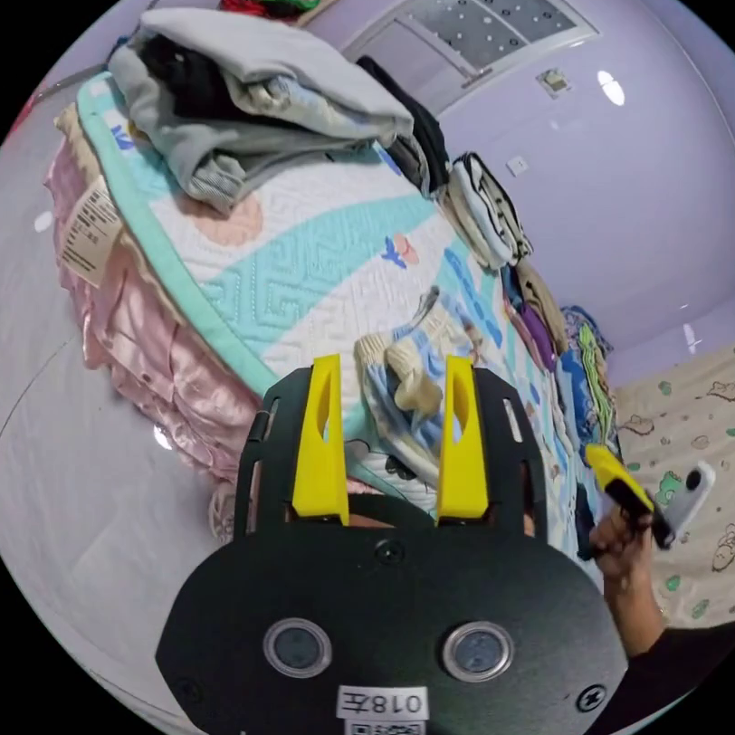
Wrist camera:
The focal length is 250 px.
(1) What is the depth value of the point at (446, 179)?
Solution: ~0.705 m.
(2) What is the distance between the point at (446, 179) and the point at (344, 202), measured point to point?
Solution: ~0.613 m.
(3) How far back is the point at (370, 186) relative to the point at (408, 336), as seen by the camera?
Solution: ~0.141 m.
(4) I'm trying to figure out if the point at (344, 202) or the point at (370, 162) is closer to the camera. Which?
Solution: The point at (344, 202).
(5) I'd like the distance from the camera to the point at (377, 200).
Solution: ~0.434 m.
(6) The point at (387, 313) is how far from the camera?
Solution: ~0.339 m.
